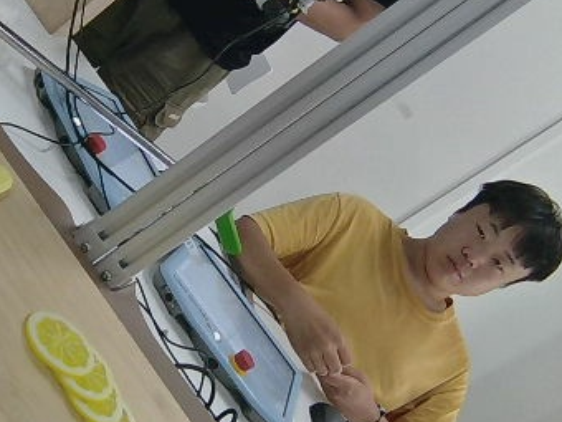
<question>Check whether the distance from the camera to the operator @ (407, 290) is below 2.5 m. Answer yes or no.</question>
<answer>Yes.</answer>
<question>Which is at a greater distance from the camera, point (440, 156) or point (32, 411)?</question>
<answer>Point (440, 156).</answer>
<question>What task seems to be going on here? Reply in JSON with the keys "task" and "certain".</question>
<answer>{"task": "unclear; possibly setting up or running a robot tabletop task with items on a wooden surface", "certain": false}</answer>
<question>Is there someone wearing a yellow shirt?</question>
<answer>Yes, there is.</answer>
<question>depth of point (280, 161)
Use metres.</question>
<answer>Around 0.66 m.</answer>
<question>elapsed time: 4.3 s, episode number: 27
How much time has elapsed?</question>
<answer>4.3 s</answer>
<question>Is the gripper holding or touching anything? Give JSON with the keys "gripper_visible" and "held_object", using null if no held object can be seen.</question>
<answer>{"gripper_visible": false, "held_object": null}</answer>
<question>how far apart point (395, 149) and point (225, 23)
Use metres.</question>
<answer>Around 1.10 m.</answer>
